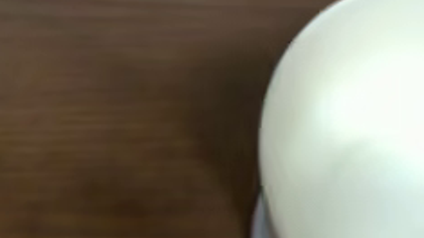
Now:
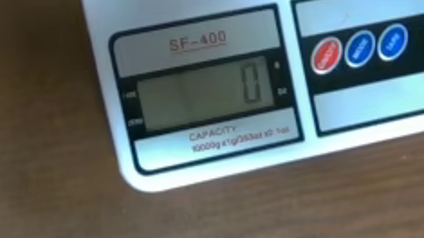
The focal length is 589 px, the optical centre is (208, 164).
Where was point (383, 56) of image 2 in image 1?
out of view
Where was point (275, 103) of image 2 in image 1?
out of view
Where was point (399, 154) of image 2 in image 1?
out of view
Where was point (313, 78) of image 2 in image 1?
out of view
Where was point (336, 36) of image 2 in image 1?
out of view
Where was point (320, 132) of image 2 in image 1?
out of view
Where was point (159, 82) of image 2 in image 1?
out of view
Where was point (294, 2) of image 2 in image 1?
out of view
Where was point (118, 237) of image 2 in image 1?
out of view
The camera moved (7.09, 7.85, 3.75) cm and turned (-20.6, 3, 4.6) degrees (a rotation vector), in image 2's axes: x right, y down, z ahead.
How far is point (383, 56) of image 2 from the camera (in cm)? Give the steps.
Match in image 1: out of view, so can't triangulate
Depth by eye ≈ 23.6 cm
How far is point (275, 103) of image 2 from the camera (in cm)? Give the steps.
Match in image 1: out of view, so can't triangulate
Depth by eye ≈ 23.0 cm
